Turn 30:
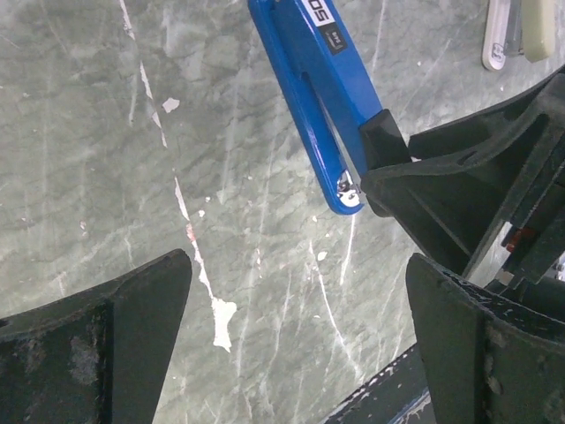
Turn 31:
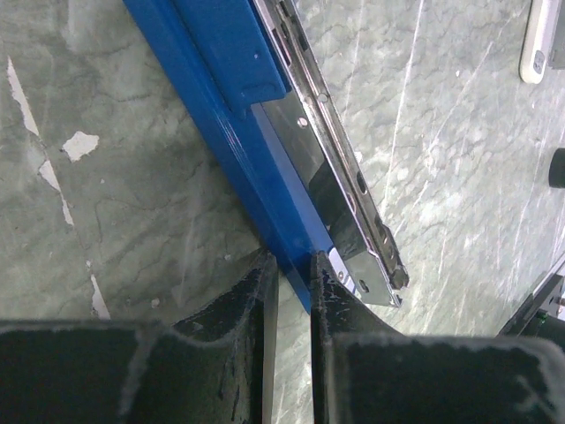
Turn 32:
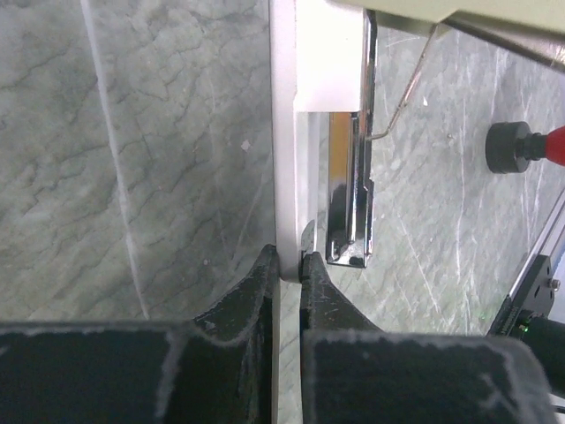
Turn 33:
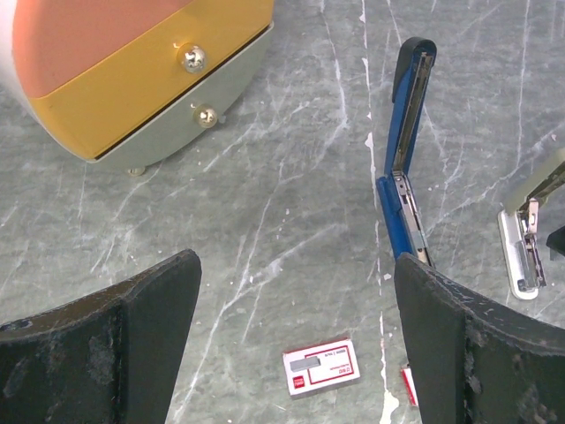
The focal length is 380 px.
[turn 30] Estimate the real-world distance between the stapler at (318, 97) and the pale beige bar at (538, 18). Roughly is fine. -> Close to 23 centimetres.
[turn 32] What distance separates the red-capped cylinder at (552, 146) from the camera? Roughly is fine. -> Roughly 26 centimetres from the viewpoint.
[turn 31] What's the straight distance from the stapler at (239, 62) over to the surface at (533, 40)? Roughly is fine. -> 26 centimetres
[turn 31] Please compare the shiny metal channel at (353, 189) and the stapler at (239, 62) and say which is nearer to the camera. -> The nearer one is the stapler.
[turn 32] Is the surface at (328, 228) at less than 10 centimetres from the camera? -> nope
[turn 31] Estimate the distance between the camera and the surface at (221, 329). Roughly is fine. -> Close to 8 centimetres.
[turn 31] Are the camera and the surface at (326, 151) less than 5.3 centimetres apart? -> nope
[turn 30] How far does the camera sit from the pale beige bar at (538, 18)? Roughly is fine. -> It's 30 centimetres away.
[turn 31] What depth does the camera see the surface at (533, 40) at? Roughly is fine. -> It's roughly 26 centimetres from the lens.
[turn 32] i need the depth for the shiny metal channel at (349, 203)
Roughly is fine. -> Roughly 13 centimetres from the viewpoint.
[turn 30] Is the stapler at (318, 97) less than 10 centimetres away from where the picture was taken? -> nope
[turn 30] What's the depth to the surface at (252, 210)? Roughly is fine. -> That's 24 centimetres.
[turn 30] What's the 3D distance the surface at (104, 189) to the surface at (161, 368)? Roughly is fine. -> Around 10 centimetres, point to point.
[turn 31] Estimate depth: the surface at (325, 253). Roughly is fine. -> Looks like 14 centimetres.
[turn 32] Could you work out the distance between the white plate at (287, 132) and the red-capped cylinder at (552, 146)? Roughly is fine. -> Estimated: 24 centimetres.
